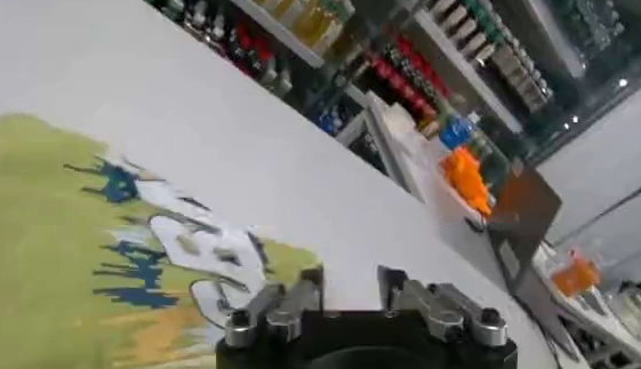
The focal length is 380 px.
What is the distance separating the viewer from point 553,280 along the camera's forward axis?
1386 mm

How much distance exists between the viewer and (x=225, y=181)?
37.3 centimetres

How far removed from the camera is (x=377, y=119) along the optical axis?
3.787 ft

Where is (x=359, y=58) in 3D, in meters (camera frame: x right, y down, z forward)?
(0.130, -0.417, 1.247)

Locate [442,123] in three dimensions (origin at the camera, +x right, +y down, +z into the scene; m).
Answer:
(0.535, -0.264, 1.630)

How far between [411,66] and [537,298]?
36.13 inches

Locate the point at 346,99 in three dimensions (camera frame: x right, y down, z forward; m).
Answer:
(0.108, -0.342, 1.526)

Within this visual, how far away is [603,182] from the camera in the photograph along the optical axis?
276.7 centimetres

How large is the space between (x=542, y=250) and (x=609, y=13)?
1.03 metres

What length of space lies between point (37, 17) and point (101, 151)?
15.4 centimetres

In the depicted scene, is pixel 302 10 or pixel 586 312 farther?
pixel 586 312

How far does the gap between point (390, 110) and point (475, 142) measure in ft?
2.46

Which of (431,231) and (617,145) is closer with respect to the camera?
(431,231)

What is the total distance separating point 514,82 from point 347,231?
1.46m

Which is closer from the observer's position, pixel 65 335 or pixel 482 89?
pixel 65 335

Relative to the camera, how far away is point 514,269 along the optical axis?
889mm

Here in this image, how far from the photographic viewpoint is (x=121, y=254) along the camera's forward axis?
24.1 cm

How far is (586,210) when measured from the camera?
291.8cm

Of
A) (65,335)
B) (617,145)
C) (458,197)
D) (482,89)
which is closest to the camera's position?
(65,335)

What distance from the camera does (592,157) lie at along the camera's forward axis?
2.63m

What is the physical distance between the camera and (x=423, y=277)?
1.852 feet

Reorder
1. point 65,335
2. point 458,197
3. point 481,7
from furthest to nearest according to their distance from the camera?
point 481,7 → point 458,197 → point 65,335

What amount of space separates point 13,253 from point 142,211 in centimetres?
8.5
